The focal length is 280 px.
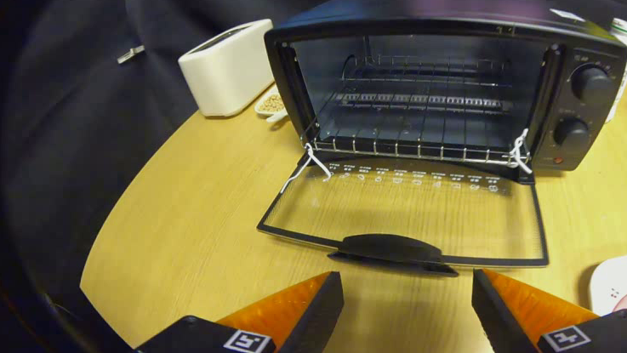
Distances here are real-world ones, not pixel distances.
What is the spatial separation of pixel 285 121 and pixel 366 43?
0.190m

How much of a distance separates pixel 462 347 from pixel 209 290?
25.8 centimetres

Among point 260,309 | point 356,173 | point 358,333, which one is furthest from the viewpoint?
point 356,173

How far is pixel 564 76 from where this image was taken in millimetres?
143

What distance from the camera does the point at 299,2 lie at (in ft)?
1.906

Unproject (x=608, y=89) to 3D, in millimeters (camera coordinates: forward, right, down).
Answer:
(118, 230, -83)

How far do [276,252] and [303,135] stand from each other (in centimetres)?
14.6

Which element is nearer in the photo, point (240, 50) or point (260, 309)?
point (260, 309)

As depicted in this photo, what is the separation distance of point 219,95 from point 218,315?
1.294 feet

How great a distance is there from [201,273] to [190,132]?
355 mm

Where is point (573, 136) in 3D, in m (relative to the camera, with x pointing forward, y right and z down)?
(0.170, 0.233, -0.041)

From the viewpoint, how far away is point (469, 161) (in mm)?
243

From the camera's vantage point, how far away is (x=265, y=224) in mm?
296

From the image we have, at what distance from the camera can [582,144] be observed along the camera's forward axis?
0.170 m

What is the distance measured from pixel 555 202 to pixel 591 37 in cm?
21.0

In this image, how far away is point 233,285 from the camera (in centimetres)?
27.3

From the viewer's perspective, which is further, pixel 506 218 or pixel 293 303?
pixel 506 218

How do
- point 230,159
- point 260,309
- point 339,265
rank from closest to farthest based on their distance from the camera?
point 260,309 → point 339,265 → point 230,159

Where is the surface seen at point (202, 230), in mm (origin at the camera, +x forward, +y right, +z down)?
(340, -151, 79)

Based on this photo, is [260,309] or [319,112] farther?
[319,112]

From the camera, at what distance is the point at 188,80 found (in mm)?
463

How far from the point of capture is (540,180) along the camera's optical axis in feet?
0.810

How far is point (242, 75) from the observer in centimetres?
47.6
